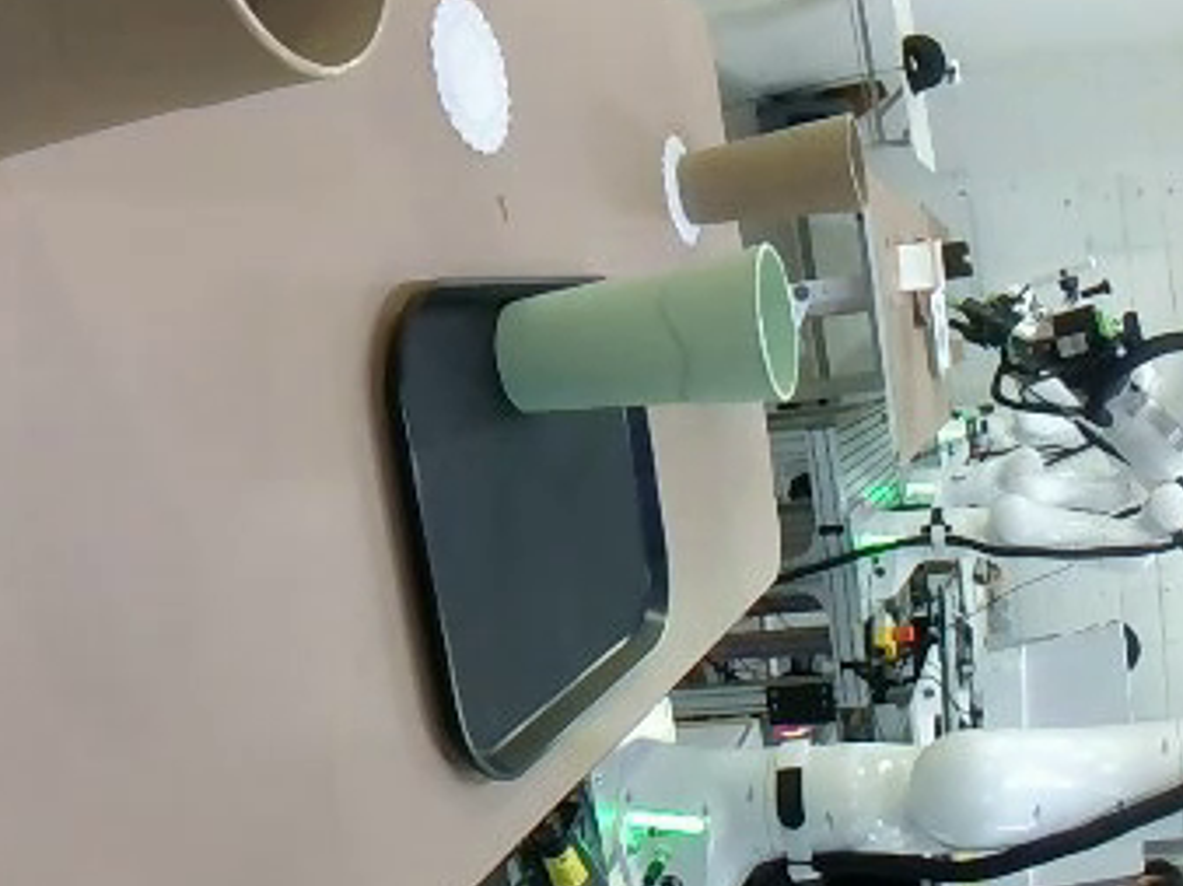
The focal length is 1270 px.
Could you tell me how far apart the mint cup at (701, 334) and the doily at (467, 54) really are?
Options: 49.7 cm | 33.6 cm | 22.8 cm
22.8 cm
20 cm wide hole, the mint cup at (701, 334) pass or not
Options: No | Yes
Yes
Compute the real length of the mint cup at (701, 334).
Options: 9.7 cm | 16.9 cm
16.9 cm
